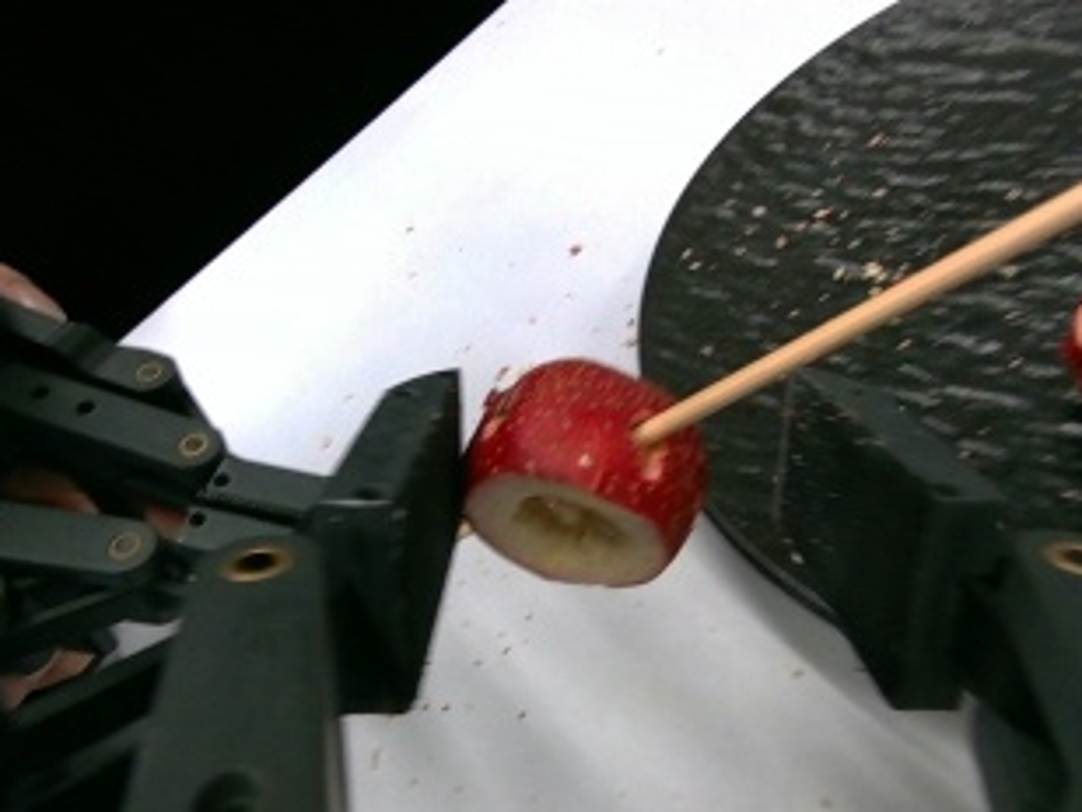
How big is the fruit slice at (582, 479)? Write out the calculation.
Actual size ≈ 3.0 cm
Endpoints: (544, 577), (624, 375)
Apparent size = √((624 - 544)² + (577 - 375)²) = 217 px
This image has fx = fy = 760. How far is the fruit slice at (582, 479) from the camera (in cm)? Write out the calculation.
Depth = focal length · actual size / apparent size = 760 · 3.0 / 217 = 10.5 cm
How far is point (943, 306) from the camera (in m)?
0.16
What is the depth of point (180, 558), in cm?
12.6
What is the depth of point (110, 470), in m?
0.14
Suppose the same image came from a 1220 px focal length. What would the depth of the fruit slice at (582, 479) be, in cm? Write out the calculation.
Depth = focal length · actual size / apparent size = 1220 · 3.0 / 217 = 16.9 cm
